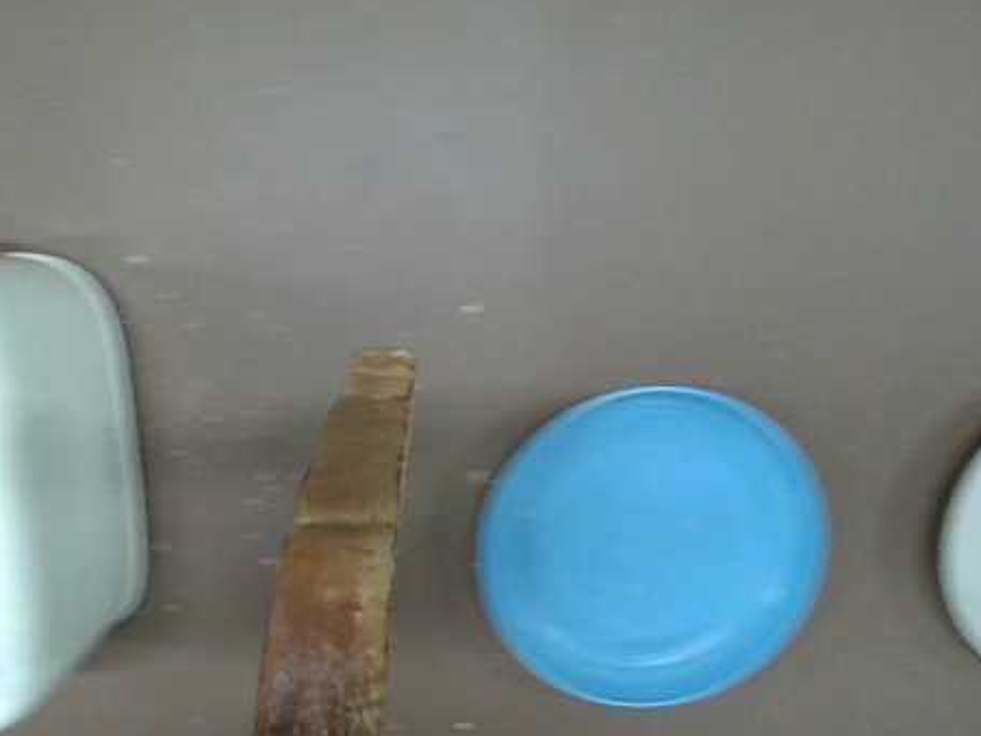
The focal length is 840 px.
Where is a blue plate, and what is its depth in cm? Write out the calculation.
Location: (654, 533)
Edge pixels: (478, 546), (827, 546)
Size in the image = 827 - 478 = 349 px
Physical size ~ 20.2 cm
Distance = focal length * physical size / size in the image = 840 * 20.2 / 349 = 48.6 cm
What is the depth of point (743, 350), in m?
0.487
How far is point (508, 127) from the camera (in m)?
0.464
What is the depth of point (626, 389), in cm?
49.5
